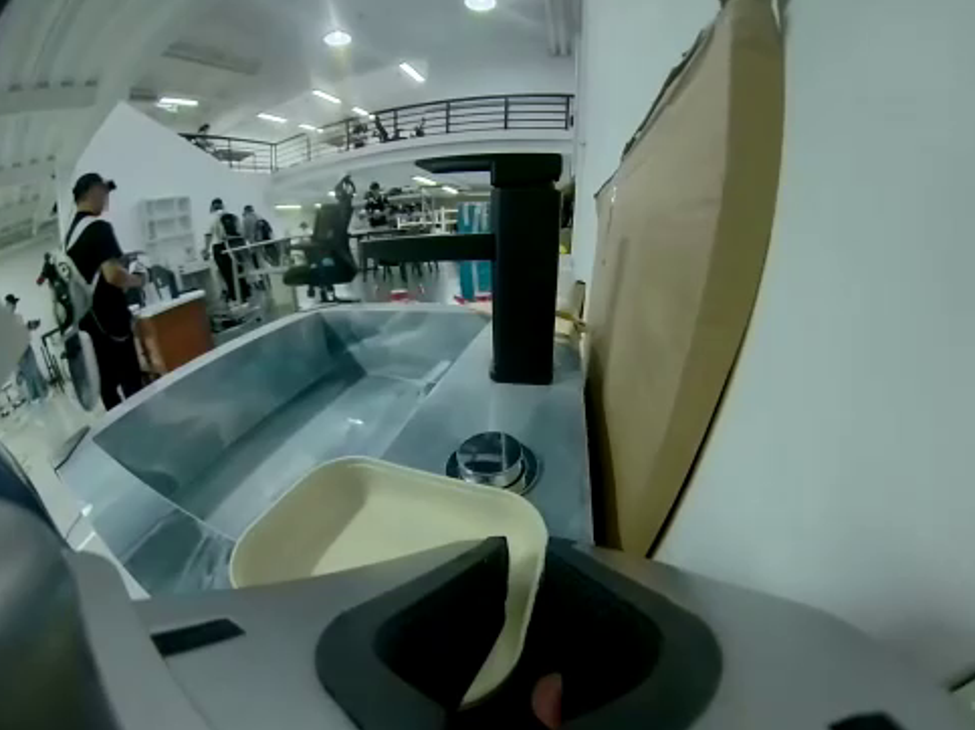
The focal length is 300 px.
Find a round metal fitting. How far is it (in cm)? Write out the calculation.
Position in the image: (491, 456)
Edges: (455, 451), (535, 467)
Apparent size = √((535 − 455)² + (467 − 451)²) = 82 px
Actual size ≈ 4.5 cm
Distance from the camera = focal length × actual size ÷ apparent size = 300 × 4.5 ÷ 82 = 16.5 cm
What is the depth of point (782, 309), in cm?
6.4
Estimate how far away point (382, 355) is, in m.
0.514
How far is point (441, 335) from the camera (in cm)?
47.5
